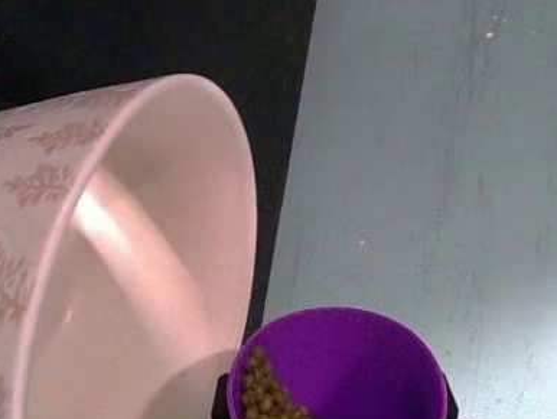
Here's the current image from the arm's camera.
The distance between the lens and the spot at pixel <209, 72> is 34.8 cm.
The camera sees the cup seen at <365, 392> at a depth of 16.7 cm.
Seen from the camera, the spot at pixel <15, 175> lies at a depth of 12.3 cm.
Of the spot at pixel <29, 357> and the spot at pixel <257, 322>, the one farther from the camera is the spot at pixel <257, 322>.
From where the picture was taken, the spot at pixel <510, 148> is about 76.5 cm away.
